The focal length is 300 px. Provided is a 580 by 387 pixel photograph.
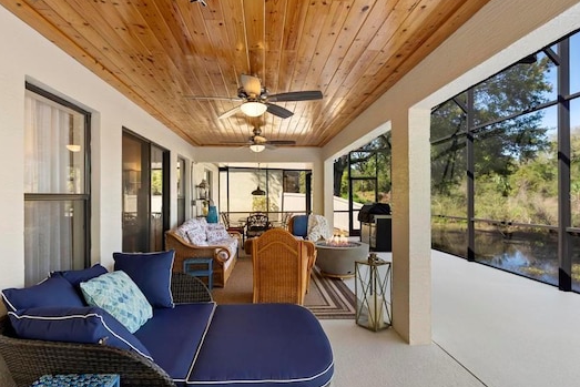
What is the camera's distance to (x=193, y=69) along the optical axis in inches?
107

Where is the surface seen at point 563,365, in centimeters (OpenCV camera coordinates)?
(226, 142, 252)

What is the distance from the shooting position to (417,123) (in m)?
2.85

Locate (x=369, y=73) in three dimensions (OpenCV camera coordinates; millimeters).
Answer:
(766, -1160, 2908)

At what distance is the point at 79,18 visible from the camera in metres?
1.92

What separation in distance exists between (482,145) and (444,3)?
5.34 m

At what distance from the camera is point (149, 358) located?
1.47m

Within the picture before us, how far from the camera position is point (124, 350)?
1.37 m

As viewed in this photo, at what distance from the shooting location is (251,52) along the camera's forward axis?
241 centimetres

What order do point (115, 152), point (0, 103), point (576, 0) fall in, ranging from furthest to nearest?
point (115, 152) → point (0, 103) → point (576, 0)

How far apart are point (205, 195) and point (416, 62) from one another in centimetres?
713

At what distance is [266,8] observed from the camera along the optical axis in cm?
184

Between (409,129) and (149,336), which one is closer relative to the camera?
(149,336)

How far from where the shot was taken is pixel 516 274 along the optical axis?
213 inches

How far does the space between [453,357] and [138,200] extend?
4053 millimetres

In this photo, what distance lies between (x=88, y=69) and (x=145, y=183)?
77.0 inches

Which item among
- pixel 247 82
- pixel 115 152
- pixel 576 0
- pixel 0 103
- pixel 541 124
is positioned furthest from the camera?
pixel 541 124

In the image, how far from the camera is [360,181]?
32.9 feet

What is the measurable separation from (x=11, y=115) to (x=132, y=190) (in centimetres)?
215

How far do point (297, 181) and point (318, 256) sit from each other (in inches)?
252

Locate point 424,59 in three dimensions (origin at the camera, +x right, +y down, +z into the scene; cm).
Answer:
(112, -113, 254)

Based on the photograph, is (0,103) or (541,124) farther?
(541,124)
